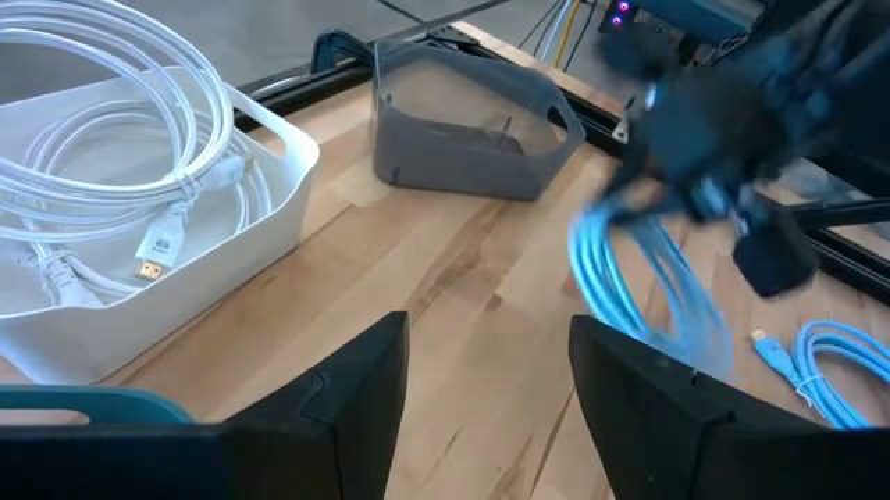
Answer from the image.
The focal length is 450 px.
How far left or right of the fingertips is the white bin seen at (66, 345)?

190 millimetres left, roughly.

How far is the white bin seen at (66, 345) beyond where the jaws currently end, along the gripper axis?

About 85 millimetres along the axis.

